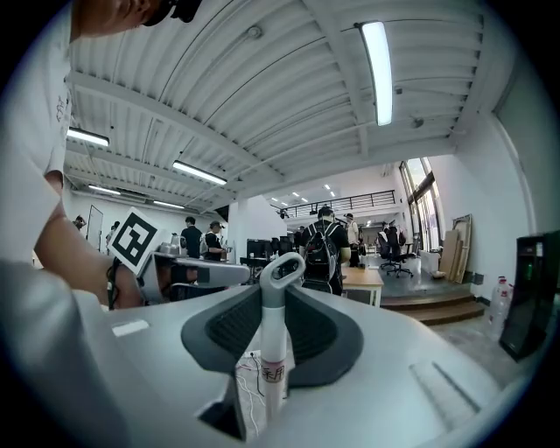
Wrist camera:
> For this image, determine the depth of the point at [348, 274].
168 centimeters
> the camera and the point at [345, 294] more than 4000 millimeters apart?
no
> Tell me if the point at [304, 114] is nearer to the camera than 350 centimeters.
yes
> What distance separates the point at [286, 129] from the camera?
177 centimeters
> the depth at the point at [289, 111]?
146 centimeters
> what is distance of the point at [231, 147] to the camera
197 centimeters
